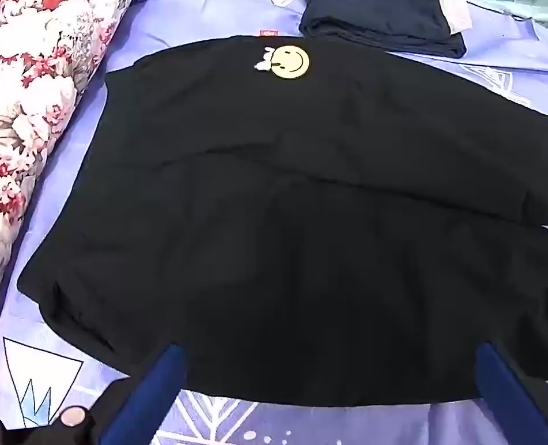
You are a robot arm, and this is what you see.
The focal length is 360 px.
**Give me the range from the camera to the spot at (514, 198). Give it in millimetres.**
310 mm

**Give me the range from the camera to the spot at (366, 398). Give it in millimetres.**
248 mm

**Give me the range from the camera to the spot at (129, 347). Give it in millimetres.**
258 mm

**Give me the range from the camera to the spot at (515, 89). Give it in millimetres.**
383 mm

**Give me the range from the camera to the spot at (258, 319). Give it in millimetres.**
272 mm

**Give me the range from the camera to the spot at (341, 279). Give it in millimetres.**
285 mm

